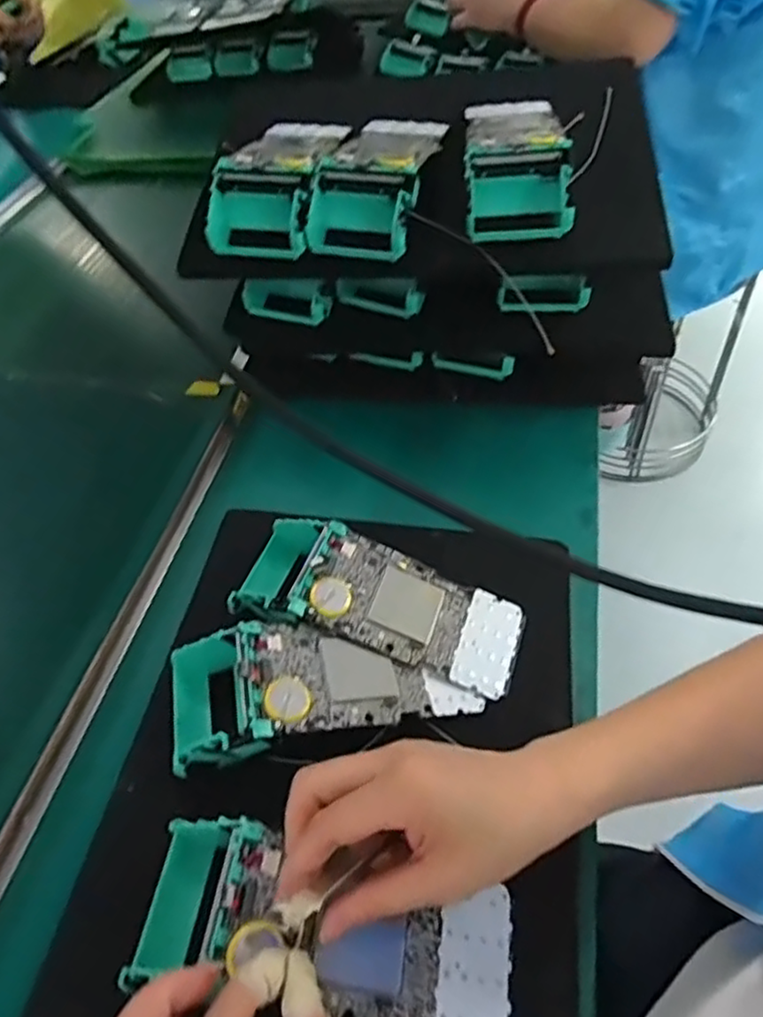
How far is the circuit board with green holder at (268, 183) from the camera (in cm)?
50.8
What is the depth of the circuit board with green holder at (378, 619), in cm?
41.7
